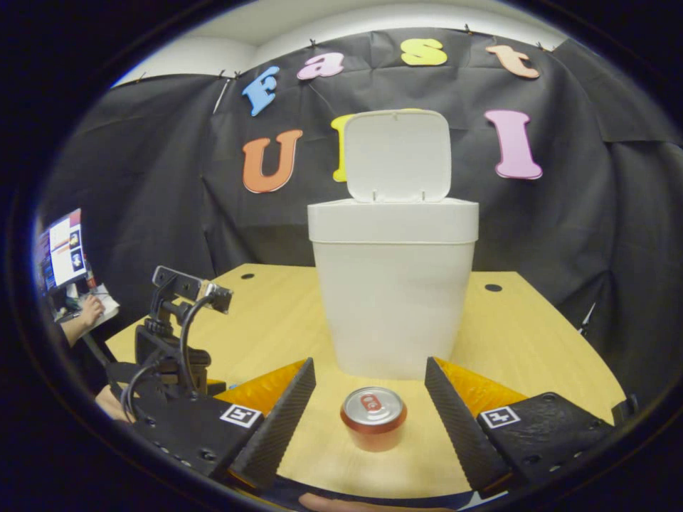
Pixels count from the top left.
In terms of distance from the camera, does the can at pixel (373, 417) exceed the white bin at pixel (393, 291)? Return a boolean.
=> false
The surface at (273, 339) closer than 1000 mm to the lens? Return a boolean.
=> true
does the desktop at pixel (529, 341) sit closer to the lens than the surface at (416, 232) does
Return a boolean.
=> false
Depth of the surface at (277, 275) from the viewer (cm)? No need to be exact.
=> Maybe 81 cm.
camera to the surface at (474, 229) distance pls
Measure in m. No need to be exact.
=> Close to 0.21 m.
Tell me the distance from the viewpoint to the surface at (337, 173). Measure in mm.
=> About 780 mm.
